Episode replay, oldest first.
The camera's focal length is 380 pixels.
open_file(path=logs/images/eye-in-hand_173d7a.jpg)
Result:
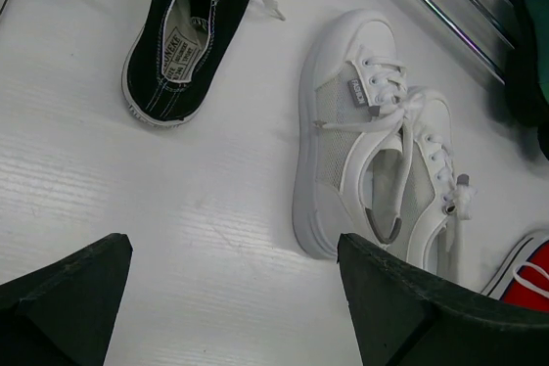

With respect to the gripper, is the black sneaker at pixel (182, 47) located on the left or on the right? left
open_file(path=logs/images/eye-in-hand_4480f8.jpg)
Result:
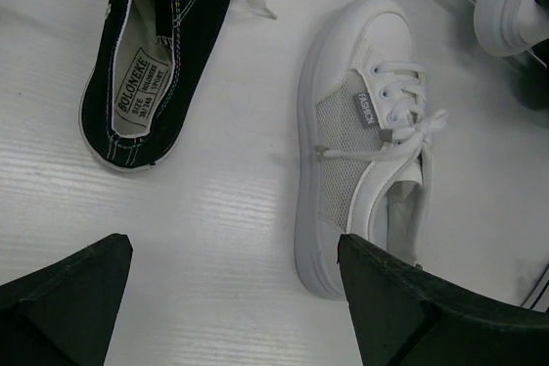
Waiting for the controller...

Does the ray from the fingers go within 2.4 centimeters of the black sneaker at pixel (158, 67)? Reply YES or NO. NO
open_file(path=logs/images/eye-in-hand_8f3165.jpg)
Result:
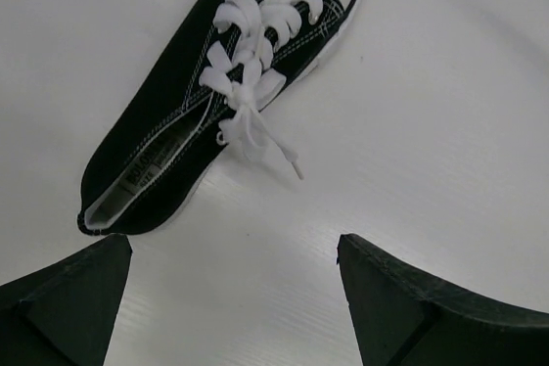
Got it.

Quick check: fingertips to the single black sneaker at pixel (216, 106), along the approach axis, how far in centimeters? 7.6
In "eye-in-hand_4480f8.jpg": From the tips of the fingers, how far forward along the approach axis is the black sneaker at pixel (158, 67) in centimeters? 15.0
